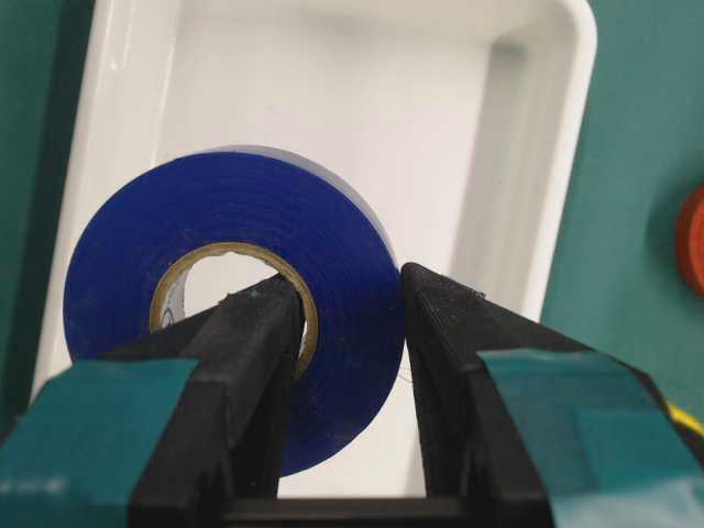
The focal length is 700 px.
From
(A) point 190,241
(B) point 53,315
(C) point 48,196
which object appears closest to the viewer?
(A) point 190,241

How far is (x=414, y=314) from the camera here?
0.142 meters

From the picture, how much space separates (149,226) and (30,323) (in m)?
0.267

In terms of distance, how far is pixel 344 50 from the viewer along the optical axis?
36.1cm

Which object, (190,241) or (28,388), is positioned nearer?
(190,241)

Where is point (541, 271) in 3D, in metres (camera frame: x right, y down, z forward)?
(0.091, 0.006, 0.321)

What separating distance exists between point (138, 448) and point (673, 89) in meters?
0.349

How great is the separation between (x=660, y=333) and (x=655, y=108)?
11.5 cm

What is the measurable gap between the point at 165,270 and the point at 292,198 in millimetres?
31

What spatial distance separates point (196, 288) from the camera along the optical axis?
36.9 centimetres

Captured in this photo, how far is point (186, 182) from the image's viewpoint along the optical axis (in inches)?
5.63

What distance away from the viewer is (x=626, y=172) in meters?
0.355

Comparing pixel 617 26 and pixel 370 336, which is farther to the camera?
pixel 617 26

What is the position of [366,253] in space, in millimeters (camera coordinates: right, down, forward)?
(5, -1, 146)

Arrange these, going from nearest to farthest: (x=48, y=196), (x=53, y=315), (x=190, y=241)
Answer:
1. (x=190, y=241)
2. (x=53, y=315)
3. (x=48, y=196)

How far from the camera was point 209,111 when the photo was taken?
1.204ft

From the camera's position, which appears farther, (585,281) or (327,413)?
(585,281)

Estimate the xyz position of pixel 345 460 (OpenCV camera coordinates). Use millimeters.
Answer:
(2, 107, 368)

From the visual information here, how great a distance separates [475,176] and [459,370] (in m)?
0.273

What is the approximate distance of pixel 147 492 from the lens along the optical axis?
0.072 metres

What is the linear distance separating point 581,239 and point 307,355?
24.6 centimetres

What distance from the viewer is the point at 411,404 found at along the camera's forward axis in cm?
36.6

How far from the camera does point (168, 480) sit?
0.240ft
